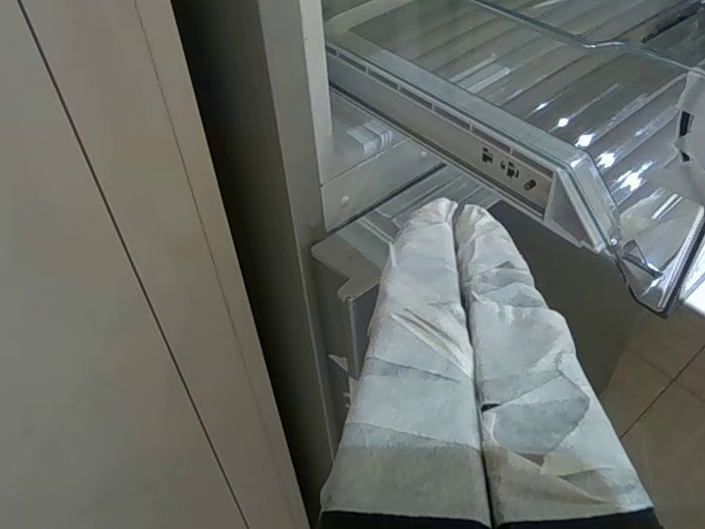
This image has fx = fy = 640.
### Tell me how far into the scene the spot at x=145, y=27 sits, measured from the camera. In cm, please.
approx. 36.5 centimetres

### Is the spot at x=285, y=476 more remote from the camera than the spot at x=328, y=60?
yes

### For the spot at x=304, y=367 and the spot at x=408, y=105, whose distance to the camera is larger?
the spot at x=304, y=367

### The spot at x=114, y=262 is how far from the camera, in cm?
approx. 43.9 centimetres

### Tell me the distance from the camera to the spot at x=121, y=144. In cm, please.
approx. 39.6 centimetres

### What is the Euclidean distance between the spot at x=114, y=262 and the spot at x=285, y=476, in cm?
approx. 41.8 centimetres

